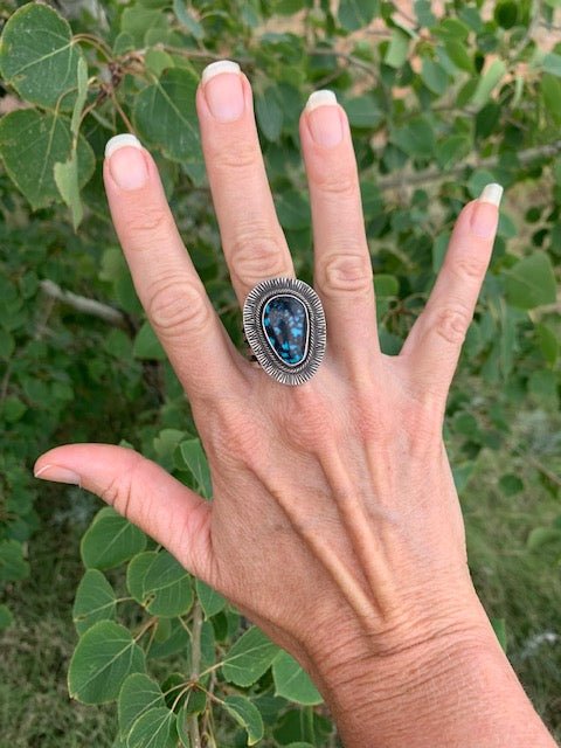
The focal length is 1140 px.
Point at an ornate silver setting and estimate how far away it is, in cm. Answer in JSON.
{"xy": [262, 339], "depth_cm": 32.7}
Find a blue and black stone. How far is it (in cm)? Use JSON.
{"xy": [286, 327], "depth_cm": 32.5}
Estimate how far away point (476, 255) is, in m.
0.378
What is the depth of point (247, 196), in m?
0.340
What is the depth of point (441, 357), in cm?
37.0
